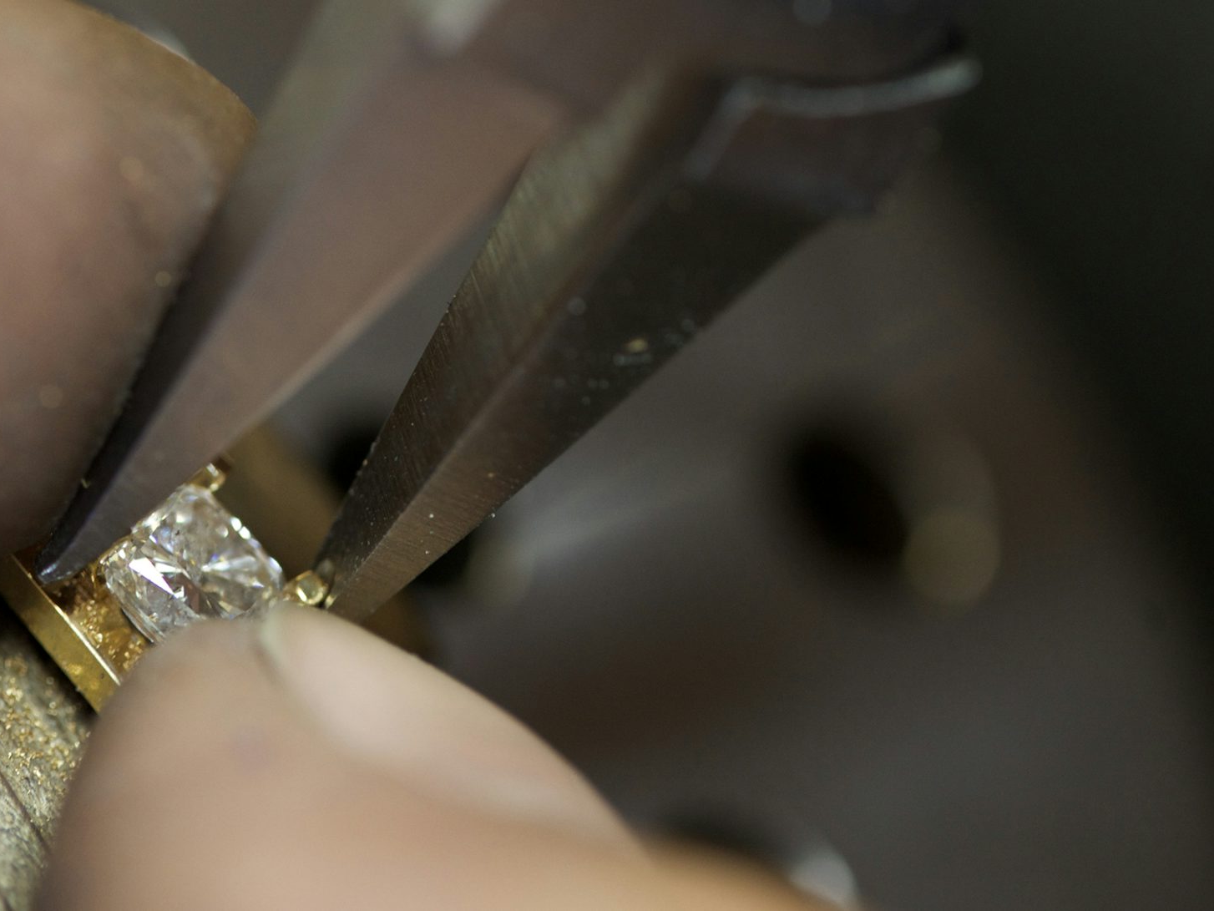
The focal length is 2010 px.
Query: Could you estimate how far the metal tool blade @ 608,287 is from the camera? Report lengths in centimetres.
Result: I'd say 5.1 cm.
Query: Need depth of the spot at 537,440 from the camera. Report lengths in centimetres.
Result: The spot at 537,440 sits about 5.6 cm away.
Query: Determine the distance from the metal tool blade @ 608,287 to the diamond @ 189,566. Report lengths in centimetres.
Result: roughly 2.2 cm
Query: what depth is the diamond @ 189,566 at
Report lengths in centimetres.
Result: Depth: 6.6 cm.
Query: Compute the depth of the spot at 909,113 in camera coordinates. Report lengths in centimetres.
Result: Around 4.8 cm.
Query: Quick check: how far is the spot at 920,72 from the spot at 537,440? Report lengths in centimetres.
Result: I get 1.5 cm.
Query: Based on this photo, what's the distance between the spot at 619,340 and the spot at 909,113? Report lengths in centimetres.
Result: It comes to 1.0 cm.
